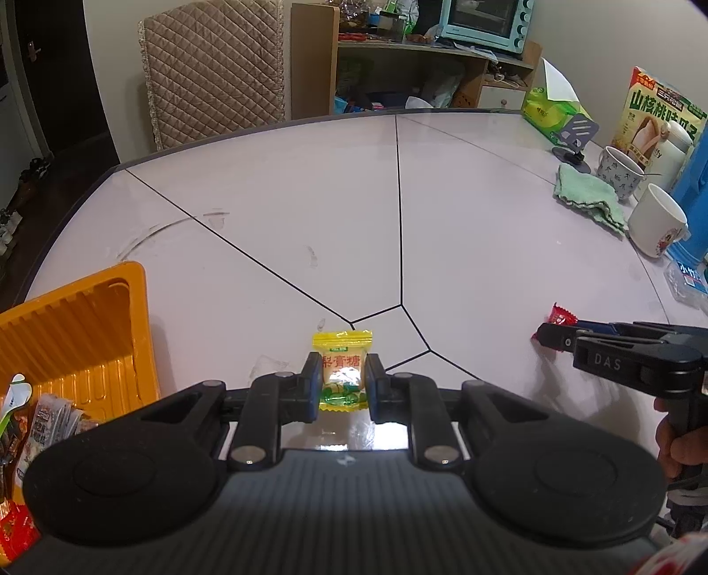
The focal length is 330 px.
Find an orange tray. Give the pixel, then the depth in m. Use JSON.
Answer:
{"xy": [89, 327], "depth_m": 0.180}

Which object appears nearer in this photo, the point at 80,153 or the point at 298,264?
the point at 298,264

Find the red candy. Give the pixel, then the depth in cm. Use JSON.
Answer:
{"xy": [559, 314], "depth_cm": 24.1}

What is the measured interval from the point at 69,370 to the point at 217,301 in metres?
0.14

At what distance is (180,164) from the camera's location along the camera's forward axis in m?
0.38

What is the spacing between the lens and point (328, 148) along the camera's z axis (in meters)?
0.41

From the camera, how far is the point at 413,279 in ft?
0.91

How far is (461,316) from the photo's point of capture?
0.26 m

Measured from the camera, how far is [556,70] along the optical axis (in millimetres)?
471

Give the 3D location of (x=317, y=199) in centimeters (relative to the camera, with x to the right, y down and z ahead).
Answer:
(-3.0, -8.4, 33.9)

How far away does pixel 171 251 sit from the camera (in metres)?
0.28

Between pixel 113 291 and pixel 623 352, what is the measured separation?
315mm

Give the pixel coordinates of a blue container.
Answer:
(694, 185)

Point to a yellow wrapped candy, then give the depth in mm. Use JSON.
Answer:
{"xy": [343, 375], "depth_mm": 147}

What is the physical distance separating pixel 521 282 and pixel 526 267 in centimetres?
2.4

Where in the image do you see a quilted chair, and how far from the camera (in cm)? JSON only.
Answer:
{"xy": [212, 70], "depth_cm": 78.0}

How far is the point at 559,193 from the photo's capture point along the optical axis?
379mm

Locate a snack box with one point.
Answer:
(659,119)

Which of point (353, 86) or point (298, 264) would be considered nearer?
point (298, 264)

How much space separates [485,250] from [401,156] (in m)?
0.18

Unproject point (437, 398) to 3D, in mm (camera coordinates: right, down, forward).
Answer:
(26, 33, 85)

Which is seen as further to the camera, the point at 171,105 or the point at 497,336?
the point at 171,105

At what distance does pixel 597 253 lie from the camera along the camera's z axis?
1.065ft
